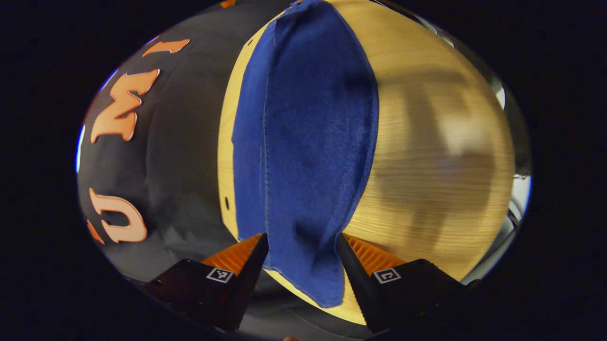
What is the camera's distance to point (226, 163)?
0.483 meters

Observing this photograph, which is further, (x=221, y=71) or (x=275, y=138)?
(x=221, y=71)

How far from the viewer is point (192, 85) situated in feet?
1.409

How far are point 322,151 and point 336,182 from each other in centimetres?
4.1

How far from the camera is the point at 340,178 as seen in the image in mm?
145

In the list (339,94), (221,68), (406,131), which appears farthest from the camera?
(221,68)

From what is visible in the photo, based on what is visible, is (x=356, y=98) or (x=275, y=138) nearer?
(x=356, y=98)

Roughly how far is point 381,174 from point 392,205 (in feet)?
0.106

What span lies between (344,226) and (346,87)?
16.5 cm

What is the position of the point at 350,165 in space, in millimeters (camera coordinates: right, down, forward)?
(45, -8, 136)

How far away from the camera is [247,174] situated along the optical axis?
323 mm

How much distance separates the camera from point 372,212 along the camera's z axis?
125 millimetres

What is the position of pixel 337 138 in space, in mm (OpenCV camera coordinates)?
(36, -39, 145)

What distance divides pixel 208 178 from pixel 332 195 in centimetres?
62.1

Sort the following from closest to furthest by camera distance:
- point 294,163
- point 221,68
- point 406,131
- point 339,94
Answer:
1. point 406,131
2. point 339,94
3. point 294,163
4. point 221,68

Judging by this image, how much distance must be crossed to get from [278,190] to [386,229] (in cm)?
16.0

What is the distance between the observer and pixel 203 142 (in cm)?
54.4

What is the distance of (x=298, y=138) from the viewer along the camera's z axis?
0.185 metres

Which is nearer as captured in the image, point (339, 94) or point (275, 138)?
point (339, 94)

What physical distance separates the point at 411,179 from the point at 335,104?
0.363ft

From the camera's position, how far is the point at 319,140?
162 mm

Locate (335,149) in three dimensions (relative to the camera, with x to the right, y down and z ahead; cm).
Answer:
(3.3, -2.6, 14.9)

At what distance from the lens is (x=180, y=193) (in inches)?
18.91
